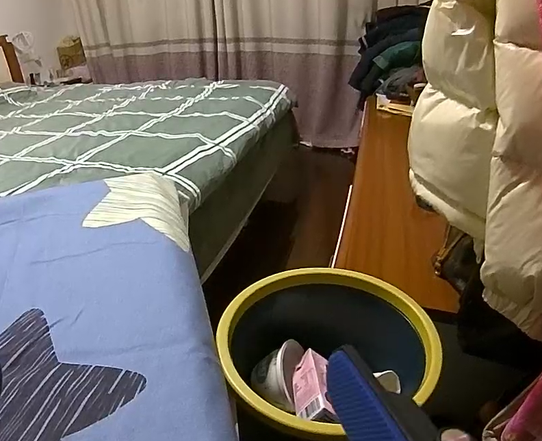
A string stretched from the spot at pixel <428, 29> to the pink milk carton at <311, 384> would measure 39.0 cm.
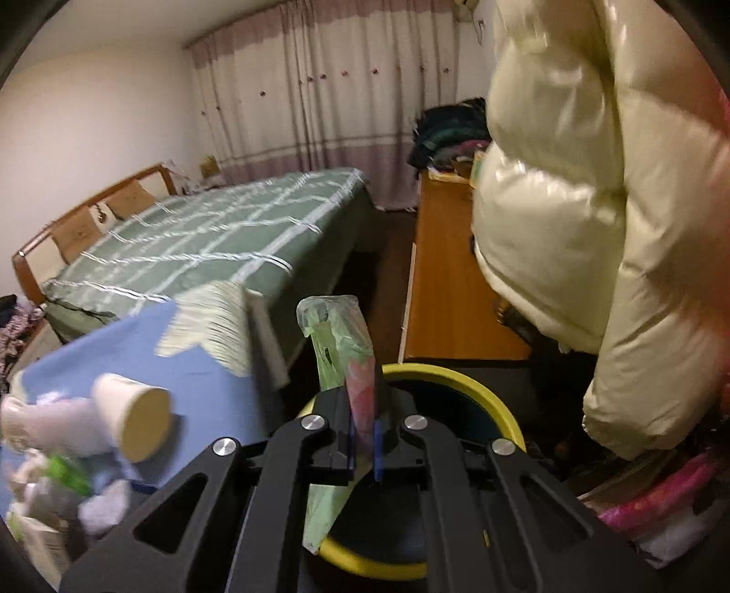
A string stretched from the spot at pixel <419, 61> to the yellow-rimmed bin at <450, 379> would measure 280.4 cm.
